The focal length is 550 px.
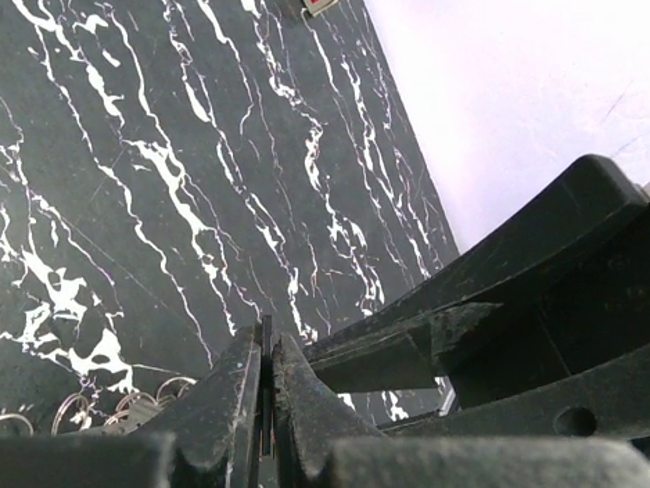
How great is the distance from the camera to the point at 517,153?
65.5 centimetres

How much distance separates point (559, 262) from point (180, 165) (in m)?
0.227

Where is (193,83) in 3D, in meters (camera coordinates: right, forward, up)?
(-0.085, 0.350, 0.103)

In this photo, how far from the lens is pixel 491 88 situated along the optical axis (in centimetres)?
64.2

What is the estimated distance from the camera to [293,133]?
0.435m

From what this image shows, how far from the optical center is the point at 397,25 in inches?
25.77

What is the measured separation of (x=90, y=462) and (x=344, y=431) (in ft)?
0.174

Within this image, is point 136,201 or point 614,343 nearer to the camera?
point 614,343

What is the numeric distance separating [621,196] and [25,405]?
0.747ft

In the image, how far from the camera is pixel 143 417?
10.11 inches

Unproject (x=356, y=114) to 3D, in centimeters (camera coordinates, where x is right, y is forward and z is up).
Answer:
(3.0, 53.9, 12.5)

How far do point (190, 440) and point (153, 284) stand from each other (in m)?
0.225

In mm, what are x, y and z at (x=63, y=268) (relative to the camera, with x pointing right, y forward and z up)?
(-122, 242, -11)

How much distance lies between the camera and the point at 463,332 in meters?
0.179

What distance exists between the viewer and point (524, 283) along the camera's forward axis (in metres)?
0.168

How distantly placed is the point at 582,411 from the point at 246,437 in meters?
0.104

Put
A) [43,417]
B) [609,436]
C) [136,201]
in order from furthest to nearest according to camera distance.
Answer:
[136,201], [43,417], [609,436]

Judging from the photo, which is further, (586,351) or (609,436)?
(586,351)

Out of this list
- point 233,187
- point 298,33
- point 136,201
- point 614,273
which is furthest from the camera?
point 298,33

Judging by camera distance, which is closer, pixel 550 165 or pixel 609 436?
pixel 609 436

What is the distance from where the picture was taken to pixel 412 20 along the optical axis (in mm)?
648

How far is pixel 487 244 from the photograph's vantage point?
177 mm

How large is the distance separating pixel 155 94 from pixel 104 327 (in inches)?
5.72
